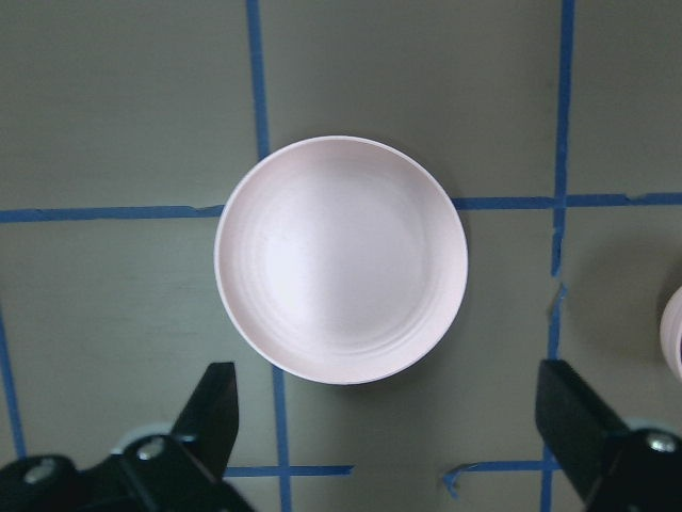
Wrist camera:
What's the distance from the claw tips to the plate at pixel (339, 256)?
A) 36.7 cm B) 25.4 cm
B)
